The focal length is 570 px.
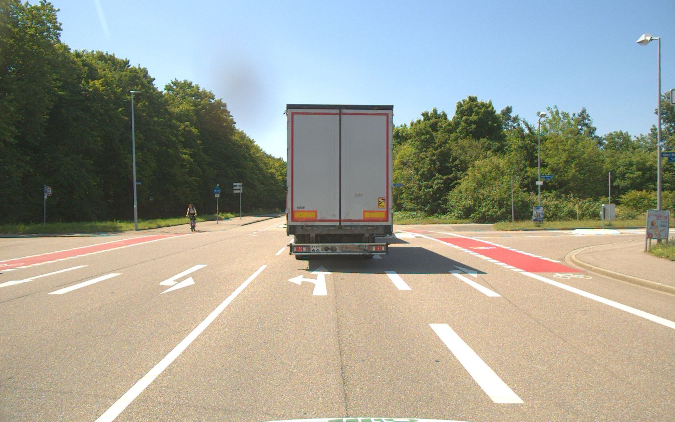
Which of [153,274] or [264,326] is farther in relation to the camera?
[153,274]

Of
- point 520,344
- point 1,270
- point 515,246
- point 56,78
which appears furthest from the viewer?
point 56,78

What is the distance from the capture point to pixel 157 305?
8663 millimetres

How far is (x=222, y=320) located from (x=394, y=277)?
213 inches

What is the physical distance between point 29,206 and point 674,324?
1789 inches

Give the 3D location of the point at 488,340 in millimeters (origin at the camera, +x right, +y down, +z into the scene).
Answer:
(1692, 1476, 6621)

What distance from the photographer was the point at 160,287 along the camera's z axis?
1060 centimetres

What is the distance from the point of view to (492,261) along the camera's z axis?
15.3 metres

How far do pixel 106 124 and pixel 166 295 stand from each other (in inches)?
1803

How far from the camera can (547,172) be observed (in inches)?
1741

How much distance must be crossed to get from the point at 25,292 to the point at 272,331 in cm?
551

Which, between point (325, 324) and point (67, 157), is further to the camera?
point (67, 157)

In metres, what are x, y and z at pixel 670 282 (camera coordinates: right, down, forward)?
(6.16, 1.35, 10.68)

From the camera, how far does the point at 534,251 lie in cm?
1817

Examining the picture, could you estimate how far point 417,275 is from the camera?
1259 centimetres

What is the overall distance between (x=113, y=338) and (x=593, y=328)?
5866mm

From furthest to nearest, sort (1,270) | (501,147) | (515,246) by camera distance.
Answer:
(501,147), (515,246), (1,270)

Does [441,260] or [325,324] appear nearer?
[325,324]

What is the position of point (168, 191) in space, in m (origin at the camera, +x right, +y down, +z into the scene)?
(-18.94, -1.64, 61.56)

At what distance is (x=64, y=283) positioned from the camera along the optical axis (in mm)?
11045

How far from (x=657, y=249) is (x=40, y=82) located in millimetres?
43016

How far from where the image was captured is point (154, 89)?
6127cm

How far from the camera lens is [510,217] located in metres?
41.9
